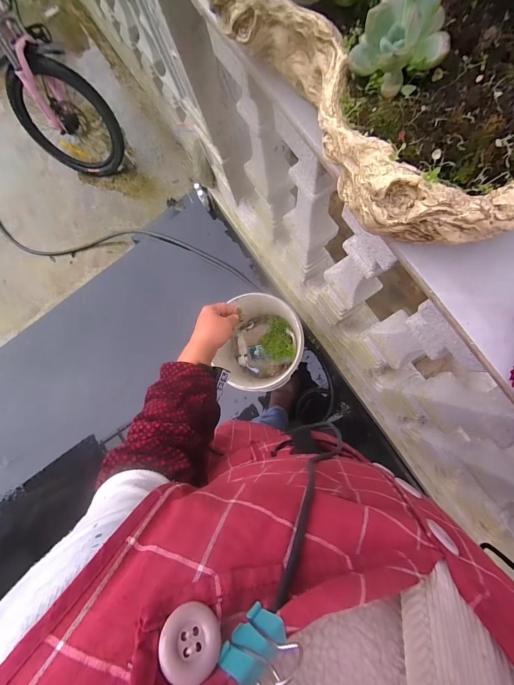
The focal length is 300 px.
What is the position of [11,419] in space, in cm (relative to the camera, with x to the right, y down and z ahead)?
(-125.0, 39.1, 153.5)

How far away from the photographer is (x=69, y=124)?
4.563ft

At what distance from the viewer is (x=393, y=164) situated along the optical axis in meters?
0.22

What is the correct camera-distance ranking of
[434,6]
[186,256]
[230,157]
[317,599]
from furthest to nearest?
1. [186,256]
2. [230,157]
3. [434,6]
4. [317,599]

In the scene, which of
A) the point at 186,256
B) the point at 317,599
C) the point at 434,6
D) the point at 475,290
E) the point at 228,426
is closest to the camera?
the point at 317,599

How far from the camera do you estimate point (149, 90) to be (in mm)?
1554

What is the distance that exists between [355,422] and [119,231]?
58.66 inches

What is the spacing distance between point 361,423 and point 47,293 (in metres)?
1.71

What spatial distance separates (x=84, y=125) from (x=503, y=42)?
1.78 m

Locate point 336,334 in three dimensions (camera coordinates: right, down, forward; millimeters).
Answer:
(301, -30, 1147)

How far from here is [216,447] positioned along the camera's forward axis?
0.56 metres

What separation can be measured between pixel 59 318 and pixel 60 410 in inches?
20.42

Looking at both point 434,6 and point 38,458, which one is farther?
point 38,458

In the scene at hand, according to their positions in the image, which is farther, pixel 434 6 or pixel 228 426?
pixel 228 426

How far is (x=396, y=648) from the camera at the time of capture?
0.475 feet

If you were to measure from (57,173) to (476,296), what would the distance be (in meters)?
2.07

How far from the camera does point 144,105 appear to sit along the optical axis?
5.270 ft

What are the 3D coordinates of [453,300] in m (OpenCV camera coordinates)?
(0.195, -0.042, 0.301)

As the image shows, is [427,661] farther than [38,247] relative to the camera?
No

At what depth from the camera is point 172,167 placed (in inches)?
61.81

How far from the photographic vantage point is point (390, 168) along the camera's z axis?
222mm

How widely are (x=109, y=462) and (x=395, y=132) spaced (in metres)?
0.42

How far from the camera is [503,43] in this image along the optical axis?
0.720ft
